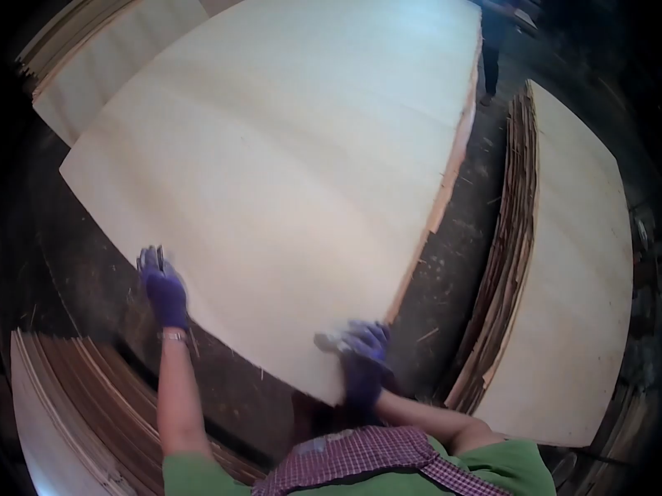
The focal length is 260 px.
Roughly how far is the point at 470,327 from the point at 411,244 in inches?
36.39

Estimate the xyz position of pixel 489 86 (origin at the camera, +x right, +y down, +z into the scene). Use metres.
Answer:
(1.534, -1.532, 1.721)

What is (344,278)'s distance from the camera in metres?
0.415

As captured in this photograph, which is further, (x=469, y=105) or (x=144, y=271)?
(x=469, y=105)

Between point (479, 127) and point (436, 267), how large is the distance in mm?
1333

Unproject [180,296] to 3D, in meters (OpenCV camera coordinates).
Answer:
(-0.270, 0.089, 0.396)

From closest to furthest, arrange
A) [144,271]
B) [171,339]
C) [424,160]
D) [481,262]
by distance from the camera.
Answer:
[171,339]
[144,271]
[424,160]
[481,262]

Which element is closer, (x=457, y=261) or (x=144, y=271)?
(x=144, y=271)

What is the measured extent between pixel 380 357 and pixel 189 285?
35.4 cm

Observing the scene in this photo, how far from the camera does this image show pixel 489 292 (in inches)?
42.00

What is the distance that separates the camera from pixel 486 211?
146.4 centimetres

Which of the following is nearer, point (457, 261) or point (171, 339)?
point (171, 339)

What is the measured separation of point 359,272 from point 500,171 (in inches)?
70.30

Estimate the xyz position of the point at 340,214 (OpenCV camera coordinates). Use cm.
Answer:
(1.7, -5.9, 45.2)

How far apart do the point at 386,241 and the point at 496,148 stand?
1883mm

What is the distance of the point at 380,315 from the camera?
16.19 inches

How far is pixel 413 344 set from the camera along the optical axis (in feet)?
4.419

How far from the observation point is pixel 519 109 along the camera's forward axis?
1.351 metres

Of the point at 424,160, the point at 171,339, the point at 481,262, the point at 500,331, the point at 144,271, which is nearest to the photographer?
the point at 171,339

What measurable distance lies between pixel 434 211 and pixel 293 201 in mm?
275

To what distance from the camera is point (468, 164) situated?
5.342 feet

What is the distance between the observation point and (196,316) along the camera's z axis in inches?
15.88

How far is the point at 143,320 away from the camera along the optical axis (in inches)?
51.49
